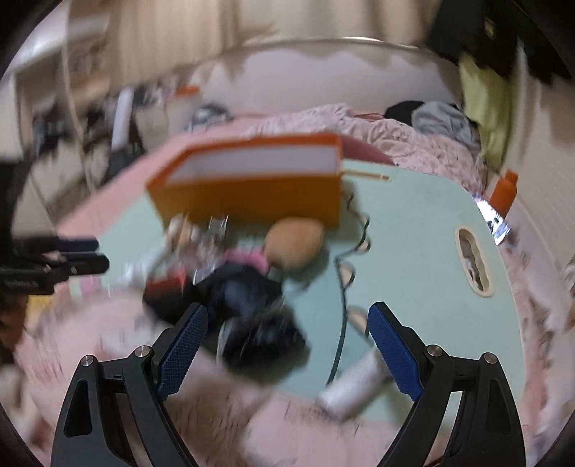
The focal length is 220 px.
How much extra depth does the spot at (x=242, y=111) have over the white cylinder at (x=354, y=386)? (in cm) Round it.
131
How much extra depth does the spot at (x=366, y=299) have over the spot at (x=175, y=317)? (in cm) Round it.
4
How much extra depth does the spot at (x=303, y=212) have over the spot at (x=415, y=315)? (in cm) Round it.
7
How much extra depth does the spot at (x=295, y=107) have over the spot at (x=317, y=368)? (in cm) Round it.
115
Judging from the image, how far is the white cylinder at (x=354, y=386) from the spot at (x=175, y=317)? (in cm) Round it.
12
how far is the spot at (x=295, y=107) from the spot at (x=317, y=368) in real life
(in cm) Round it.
154
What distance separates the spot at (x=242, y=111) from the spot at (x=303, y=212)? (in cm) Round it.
158
